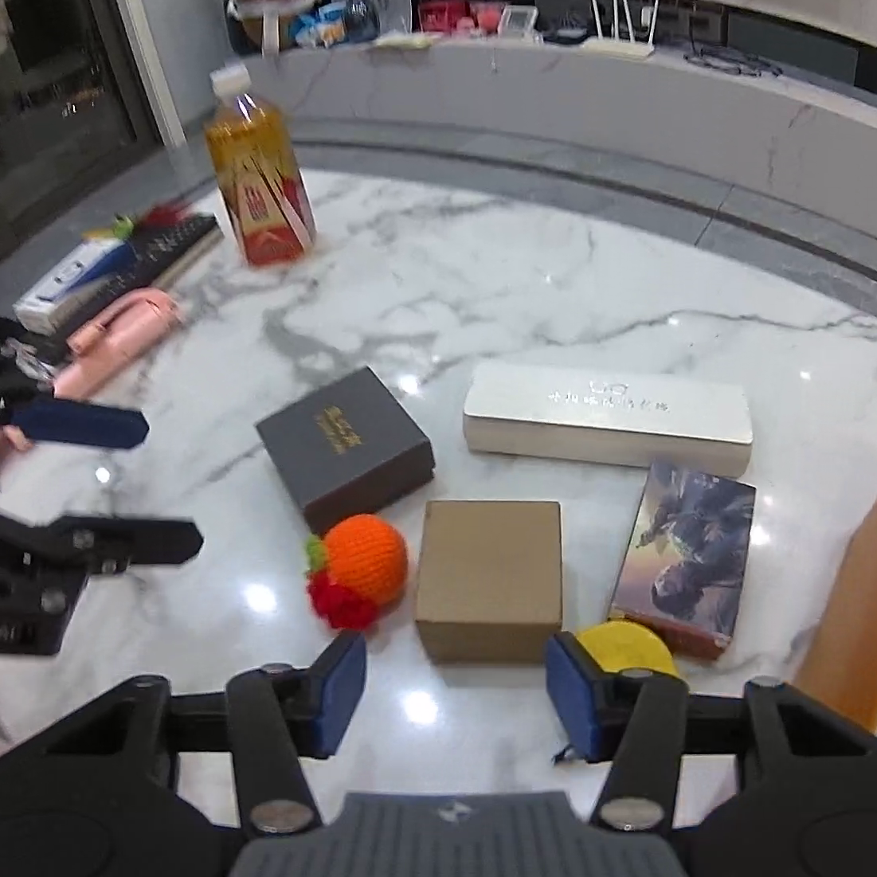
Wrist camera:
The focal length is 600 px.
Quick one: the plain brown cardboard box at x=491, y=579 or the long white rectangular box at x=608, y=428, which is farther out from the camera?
long white rectangular box
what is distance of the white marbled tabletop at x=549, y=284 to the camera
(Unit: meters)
0.416
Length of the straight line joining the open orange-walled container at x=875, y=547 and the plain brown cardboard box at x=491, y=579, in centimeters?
16.5
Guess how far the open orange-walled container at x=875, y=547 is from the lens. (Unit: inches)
8.1
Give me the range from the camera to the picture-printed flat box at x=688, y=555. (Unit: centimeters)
25.2
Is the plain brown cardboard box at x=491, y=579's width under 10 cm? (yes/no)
Yes.
